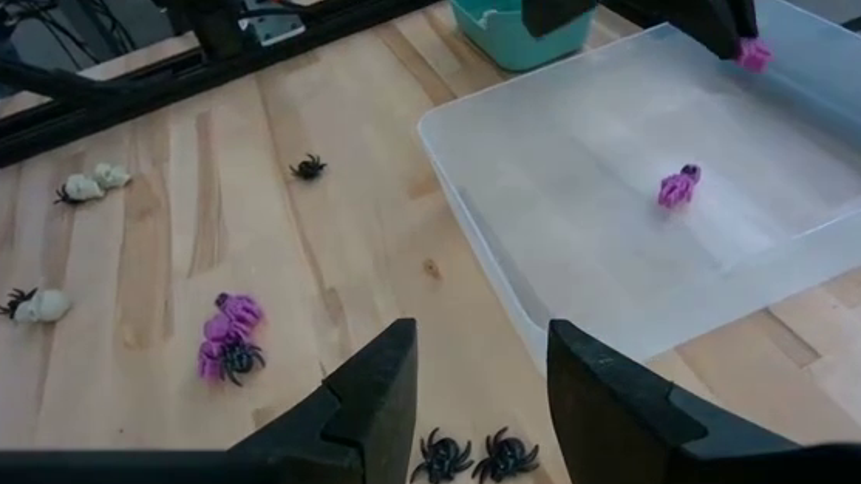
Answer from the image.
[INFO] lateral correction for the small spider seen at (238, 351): left
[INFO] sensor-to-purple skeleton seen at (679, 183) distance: 31.0 cm
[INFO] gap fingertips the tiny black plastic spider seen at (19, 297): 42.7 cm
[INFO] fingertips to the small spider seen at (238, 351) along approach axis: 16.3 cm
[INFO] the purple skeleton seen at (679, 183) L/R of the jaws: right
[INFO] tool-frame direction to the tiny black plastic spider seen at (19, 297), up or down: down
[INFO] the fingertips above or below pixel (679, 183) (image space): below
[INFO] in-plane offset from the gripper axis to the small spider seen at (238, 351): 13.0 cm to the left, 9.5 cm down
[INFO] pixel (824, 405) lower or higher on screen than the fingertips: lower
